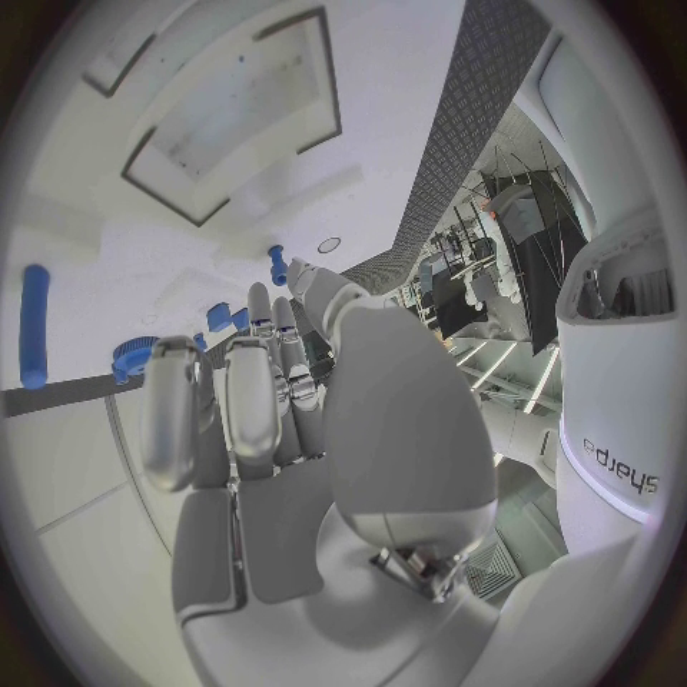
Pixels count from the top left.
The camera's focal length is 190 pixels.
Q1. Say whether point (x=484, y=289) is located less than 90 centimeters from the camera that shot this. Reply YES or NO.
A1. NO

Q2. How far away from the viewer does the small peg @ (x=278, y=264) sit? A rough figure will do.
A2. 13 centimeters

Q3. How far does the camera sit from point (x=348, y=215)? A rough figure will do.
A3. 14 centimeters

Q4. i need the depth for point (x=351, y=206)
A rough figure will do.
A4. 13 centimeters

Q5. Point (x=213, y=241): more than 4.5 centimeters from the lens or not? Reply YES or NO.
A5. YES

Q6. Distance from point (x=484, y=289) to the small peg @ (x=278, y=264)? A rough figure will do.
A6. 262 centimeters

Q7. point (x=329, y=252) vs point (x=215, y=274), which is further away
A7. point (x=329, y=252)

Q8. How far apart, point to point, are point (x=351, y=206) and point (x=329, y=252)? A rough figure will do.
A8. 6 centimeters

